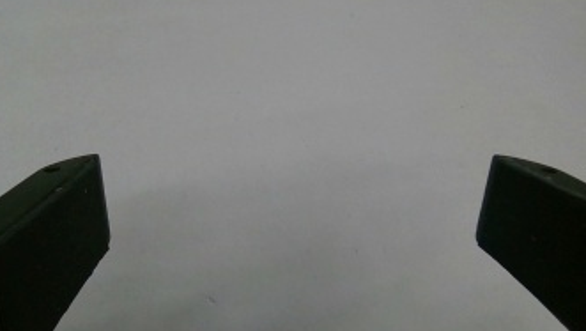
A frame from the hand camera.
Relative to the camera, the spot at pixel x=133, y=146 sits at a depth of 0.15 meters.
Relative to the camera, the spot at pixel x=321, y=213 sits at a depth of 0.15 meters.
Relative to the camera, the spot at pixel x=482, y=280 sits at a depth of 0.14 meters.
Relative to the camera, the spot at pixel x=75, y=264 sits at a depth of 0.08 meters.
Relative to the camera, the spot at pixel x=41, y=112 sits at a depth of 0.15 meters.
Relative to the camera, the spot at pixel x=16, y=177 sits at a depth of 0.13 meters.
